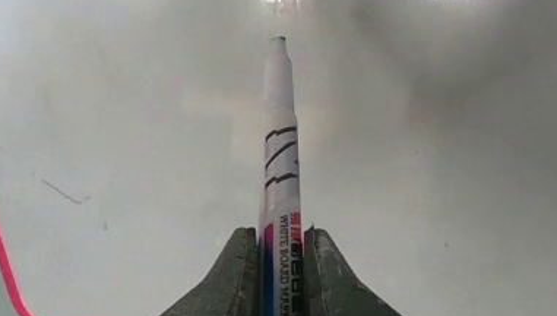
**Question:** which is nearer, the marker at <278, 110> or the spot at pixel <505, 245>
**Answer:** marker at <278, 110>

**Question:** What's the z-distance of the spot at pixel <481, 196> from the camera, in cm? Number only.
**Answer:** 25.6

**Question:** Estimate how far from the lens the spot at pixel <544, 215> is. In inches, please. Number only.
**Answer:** 10.0

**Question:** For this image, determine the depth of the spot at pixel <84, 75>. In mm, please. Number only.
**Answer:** 262

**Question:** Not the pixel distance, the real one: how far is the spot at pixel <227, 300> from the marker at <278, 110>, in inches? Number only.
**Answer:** 3.1

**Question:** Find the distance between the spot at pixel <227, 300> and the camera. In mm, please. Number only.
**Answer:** 99

